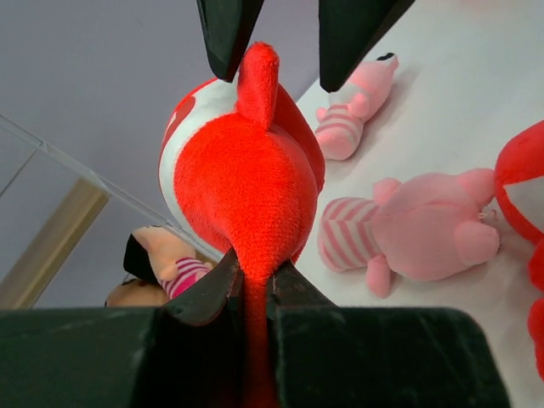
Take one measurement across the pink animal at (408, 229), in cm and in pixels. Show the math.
Physical size ≈ 18.1 cm
Endpoints: (321, 258), (487, 204)
Apparent size = sqrt((487 - 321)^2 + (258 - 204)^2) = 175 px
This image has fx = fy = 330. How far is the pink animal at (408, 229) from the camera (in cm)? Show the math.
Distance = focal length * physical size / apparent size = 330 * 18.1 / 175 = 34.1 cm
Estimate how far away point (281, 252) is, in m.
0.11
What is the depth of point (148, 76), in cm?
60.8
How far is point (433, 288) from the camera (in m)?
0.34
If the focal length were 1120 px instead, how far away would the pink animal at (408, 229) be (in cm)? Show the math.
Distance = focal length * physical size / apparent size = 1120 * 18.1 / 175 = 115.8 cm
